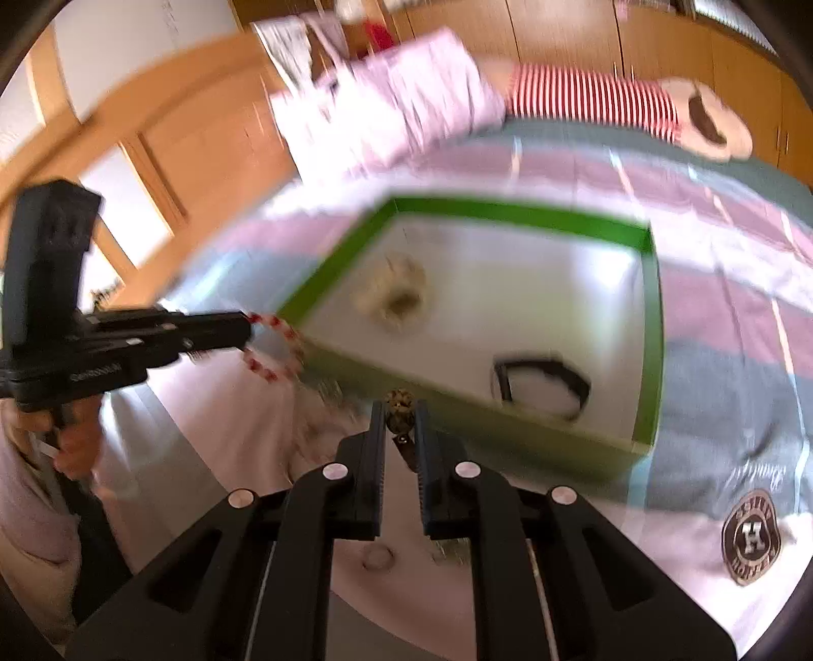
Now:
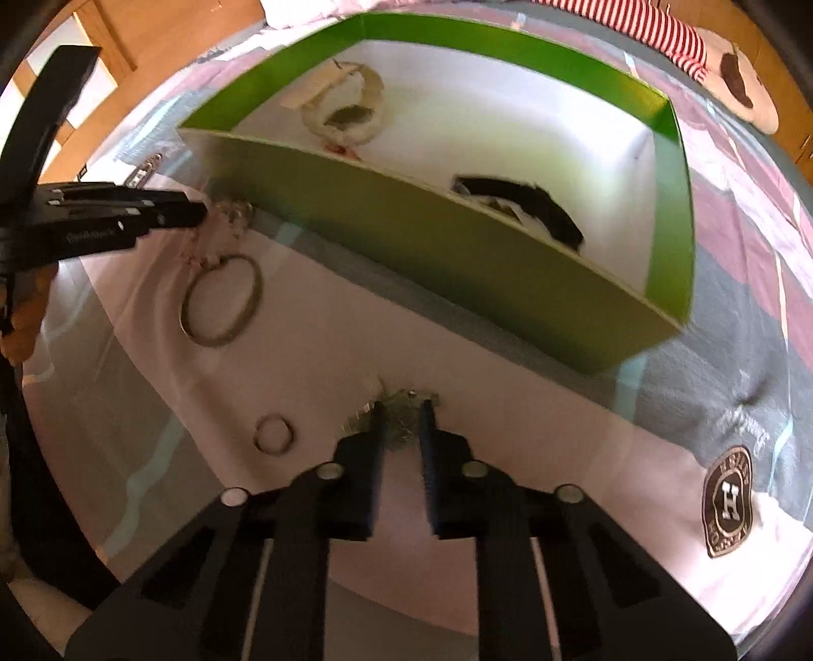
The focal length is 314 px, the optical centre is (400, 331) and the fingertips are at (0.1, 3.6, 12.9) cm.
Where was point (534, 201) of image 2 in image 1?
[551, 366]
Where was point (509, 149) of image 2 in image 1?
[530, 315]
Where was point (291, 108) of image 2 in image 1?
[358, 305]
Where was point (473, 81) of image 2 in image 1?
[494, 248]
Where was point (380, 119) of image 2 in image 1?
[427, 304]
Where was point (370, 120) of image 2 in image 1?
[420, 307]
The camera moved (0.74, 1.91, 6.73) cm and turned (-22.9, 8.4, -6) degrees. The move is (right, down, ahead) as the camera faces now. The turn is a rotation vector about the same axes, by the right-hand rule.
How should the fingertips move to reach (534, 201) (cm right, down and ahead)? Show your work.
In image 1: (551, 366)
Lens distortion: too large to triangulate
Depth by eye ≈ 14.1 cm
Right of the camera ≈ 6.9 cm
Down from the camera ≈ -6.7 cm
From the fingertips = (right, down, depth) − fingertips = (6.9, -6.7, 14.1) − (0.1, 3.6, 12.9) = (6.8, -10.3, 1.2) cm
Between the fingers? no
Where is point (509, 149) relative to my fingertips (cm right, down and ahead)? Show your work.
In image 1: (530, 315)
Lens distortion: too large to triangulate
Depth by eye ≈ 18.1 cm
Right of the camera ≈ 7.5 cm
Down from the camera ≈ -12.6 cm
From the fingertips = (right, down, depth) − fingertips = (7.5, -12.6, 18.1) − (0.1, 3.6, 12.9) = (7.4, -16.2, 5.2) cm
Between the fingers? no
